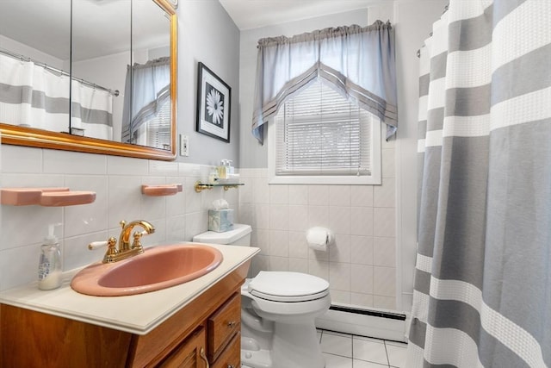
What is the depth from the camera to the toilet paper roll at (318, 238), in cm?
178.2
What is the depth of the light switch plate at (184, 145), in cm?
138.8
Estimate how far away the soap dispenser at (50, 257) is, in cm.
68.0
